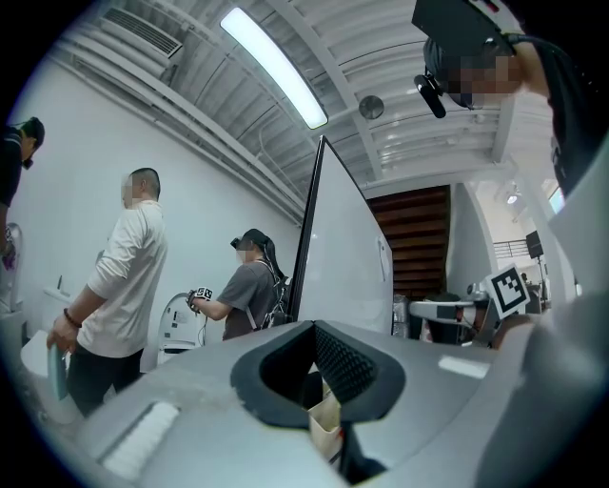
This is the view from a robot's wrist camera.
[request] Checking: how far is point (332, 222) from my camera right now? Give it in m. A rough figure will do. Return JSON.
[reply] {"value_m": 0.40}
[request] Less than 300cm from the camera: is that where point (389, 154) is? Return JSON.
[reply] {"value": true}
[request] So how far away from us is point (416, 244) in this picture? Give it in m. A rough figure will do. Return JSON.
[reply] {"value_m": 1.94}
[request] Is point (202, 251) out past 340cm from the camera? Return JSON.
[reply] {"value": false}
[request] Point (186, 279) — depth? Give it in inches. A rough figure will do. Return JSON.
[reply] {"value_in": 48}
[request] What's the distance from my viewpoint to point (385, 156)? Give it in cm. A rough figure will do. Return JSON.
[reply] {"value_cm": 145}
